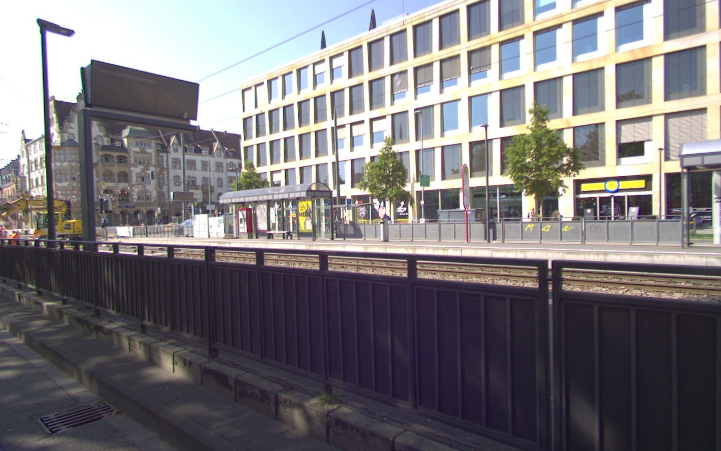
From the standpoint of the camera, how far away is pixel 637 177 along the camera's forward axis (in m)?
30.5

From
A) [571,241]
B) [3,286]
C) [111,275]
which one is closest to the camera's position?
[111,275]

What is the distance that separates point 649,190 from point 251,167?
35.8 meters

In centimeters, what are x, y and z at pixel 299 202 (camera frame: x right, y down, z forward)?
(-350, -127, 2525)

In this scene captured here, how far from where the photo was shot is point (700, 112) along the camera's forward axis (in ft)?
92.6

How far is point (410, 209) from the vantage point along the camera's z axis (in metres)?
42.0

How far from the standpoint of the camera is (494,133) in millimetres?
36476

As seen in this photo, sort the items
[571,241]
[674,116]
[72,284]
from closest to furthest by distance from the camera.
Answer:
[72,284] → [571,241] → [674,116]

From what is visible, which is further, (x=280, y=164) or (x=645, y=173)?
(x=280, y=164)

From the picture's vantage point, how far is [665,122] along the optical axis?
29.4 meters

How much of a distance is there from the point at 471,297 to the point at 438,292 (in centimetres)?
53

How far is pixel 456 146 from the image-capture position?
128 feet

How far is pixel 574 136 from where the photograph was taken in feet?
108

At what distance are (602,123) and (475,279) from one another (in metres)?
25.8

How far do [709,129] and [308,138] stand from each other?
35936mm

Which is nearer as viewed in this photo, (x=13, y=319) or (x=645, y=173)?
(x=13, y=319)

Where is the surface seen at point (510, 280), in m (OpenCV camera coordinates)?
(3.54, 1.27, 10.66)

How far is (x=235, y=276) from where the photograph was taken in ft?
29.8

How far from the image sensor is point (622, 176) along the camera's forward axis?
30743 millimetres

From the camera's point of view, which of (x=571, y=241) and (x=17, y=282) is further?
(x=571, y=241)

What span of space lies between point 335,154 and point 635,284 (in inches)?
1309

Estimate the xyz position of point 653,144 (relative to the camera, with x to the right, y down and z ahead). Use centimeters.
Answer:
(1895, -510, 2965)

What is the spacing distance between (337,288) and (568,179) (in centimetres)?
2566
